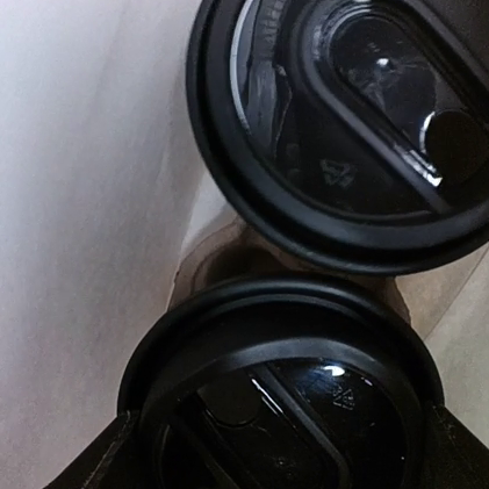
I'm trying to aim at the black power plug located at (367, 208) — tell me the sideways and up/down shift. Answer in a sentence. I can't spot any black power plug.
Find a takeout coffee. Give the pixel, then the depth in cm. (286, 403), 8.1 cm
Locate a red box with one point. I can't tell, because I don't see any red box.
